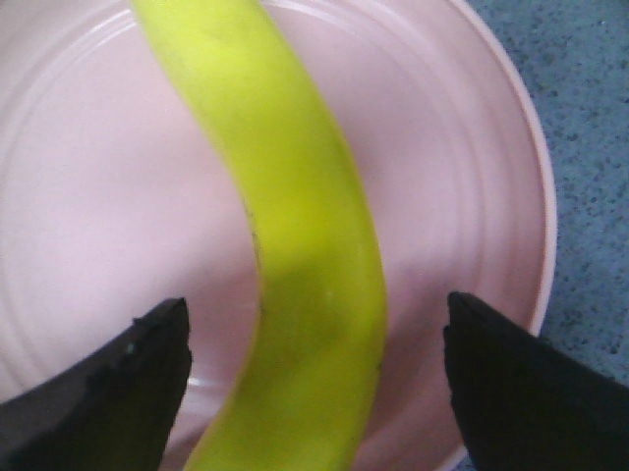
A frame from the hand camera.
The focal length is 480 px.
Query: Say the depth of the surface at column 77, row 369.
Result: About 8.1 centimetres.
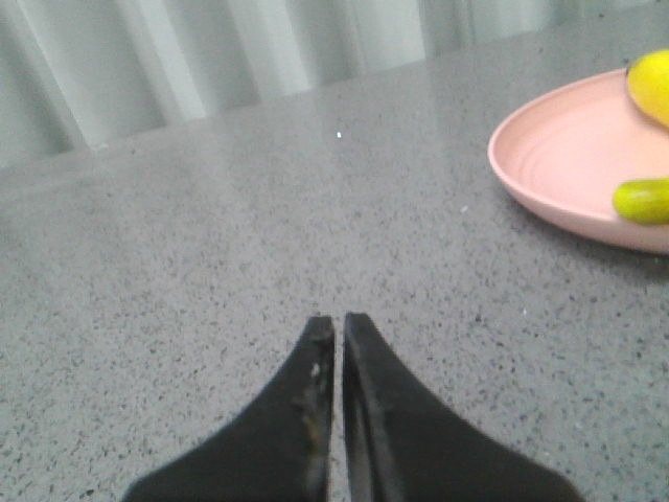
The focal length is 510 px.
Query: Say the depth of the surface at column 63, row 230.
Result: About 44.4 centimetres.
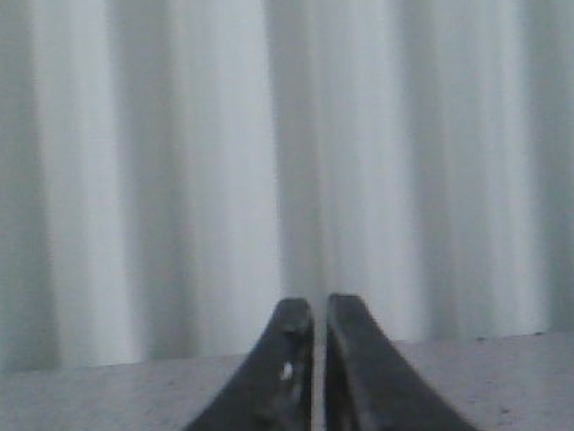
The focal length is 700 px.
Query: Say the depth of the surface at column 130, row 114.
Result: About 68.5 centimetres.
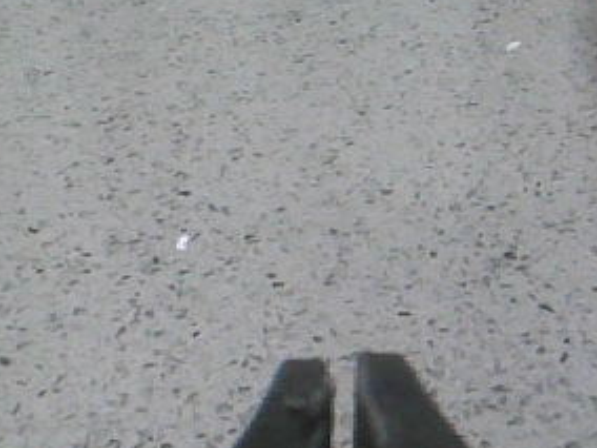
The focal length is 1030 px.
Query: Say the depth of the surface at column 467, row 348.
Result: About 19.3 centimetres.
